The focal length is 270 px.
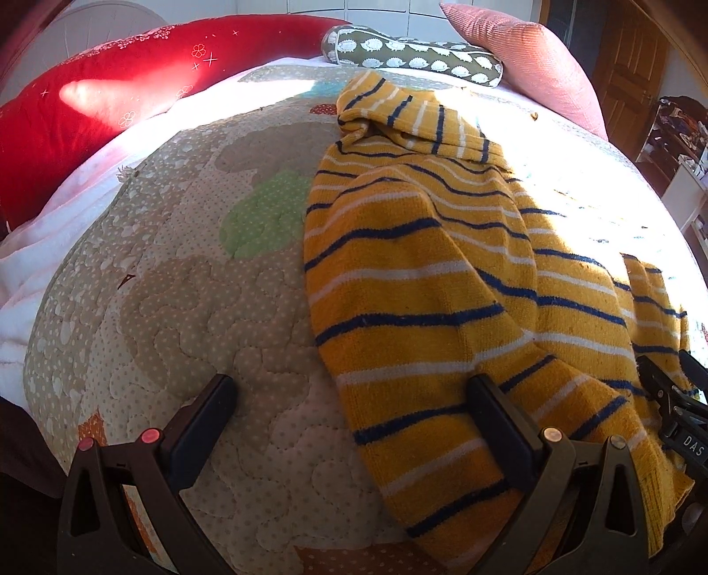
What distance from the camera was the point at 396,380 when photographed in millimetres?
89

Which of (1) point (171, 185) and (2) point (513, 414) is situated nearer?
(2) point (513, 414)

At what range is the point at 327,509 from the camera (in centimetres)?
7.4

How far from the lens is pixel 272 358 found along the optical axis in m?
0.106

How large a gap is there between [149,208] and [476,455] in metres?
0.265

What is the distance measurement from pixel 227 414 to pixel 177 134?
33.3 centimetres

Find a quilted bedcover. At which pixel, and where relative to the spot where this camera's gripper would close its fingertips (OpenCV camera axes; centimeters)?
(186,283), offset (-8.8, -4.2, -0.4)

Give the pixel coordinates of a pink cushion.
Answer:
[531,62]

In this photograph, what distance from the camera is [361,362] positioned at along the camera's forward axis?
9.3 centimetres

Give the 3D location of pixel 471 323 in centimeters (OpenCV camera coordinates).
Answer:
(4.7, 1.1, 9.9)

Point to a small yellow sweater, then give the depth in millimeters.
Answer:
(443, 283), 103 millimeters

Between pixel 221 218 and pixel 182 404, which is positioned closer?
pixel 182 404

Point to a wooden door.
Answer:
(629, 80)

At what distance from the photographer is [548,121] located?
0.842ft

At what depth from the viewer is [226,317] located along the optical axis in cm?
11.6

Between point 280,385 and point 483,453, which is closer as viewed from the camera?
point 483,453

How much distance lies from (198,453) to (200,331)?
5.9 cm

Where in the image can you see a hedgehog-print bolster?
(416, 55)

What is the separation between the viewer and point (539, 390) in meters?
0.087

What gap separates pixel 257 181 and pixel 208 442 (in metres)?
0.176

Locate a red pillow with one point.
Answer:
(111,102)

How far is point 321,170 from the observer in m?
0.177

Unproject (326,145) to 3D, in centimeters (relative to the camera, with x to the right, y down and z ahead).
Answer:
(-2.2, -13.2, 21.0)
